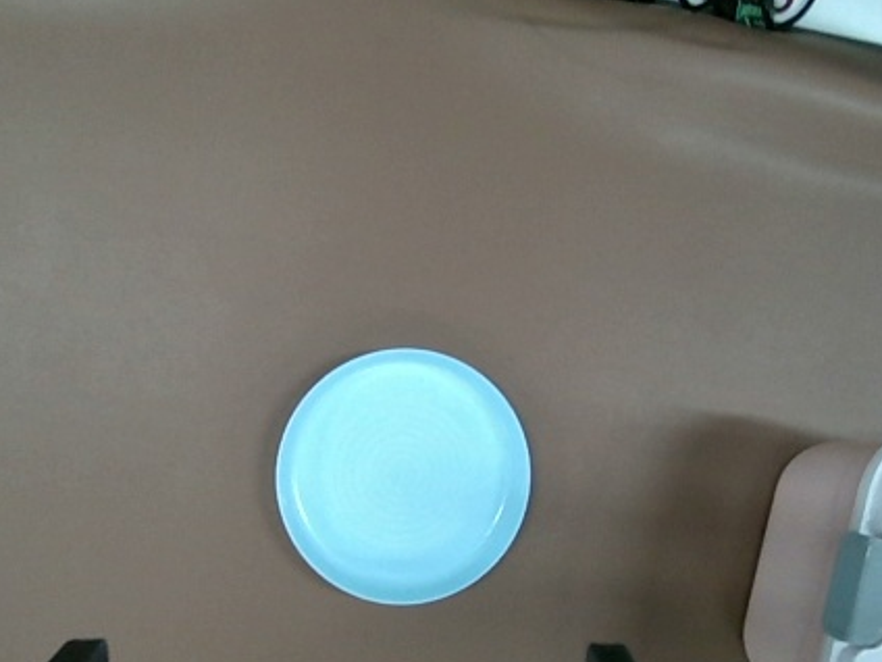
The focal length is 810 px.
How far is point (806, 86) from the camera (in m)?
0.648
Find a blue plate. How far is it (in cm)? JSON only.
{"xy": [402, 467], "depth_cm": 59.9}
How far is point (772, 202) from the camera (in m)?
0.643
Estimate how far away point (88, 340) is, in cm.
58.1
